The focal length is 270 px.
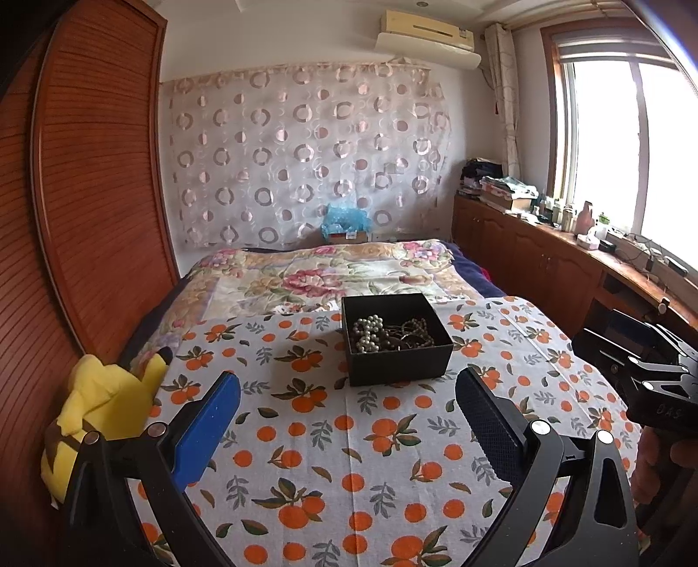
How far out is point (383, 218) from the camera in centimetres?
214.7

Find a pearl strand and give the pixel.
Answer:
(369, 333)

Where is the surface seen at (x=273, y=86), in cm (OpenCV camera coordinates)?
(-55.6, -156.4, 148.5)

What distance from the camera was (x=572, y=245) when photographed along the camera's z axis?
3.351 feet

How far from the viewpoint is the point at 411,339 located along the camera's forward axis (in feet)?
1.207

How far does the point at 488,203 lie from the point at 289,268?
1.522 meters

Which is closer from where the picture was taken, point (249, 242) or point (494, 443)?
point (494, 443)

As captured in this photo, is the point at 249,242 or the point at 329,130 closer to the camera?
the point at 329,130

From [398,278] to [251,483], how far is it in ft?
3.545

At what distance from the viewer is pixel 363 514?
0.598 feet

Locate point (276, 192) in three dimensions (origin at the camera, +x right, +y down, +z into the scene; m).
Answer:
(-0.554, -0.802, 1.916)

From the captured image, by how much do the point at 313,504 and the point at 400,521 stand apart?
81mm

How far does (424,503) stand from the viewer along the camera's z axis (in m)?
0.187

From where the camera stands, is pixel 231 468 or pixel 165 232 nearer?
pixel 231 468

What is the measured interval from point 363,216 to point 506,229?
1.094 m

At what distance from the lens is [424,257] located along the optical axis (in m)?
1.416

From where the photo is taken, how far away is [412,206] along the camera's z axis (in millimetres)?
2107

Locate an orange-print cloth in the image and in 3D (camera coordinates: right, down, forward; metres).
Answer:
(349, 457), at (0.001, 0.163, 0.237)

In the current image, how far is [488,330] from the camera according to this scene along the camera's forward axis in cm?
41.4
